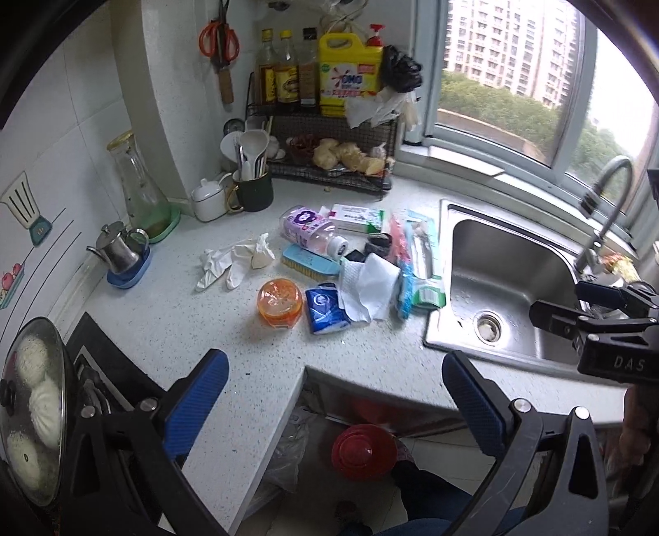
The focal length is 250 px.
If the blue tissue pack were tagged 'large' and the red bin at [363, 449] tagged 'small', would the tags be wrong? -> yes
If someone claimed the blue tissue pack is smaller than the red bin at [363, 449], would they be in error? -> no
